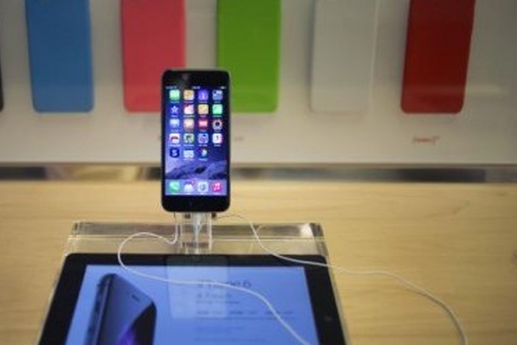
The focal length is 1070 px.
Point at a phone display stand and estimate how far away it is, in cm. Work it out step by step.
Location: (199, 237)
Opposite edges: (68, 237), (321, 239)
Size in the image = √((321 − 68)² + (239 − 237)²) = 253 px
Physical size ≈ 24.3 cm
Distance from the camera = focal length × physical size ÷ size in the image = 1070 × 24.3 ÷ 253 = 102.8 cm
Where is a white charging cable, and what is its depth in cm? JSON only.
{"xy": [289, 329], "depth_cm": 89.2}
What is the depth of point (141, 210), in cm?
110.5
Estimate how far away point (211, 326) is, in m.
0.897
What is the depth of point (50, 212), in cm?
110.9
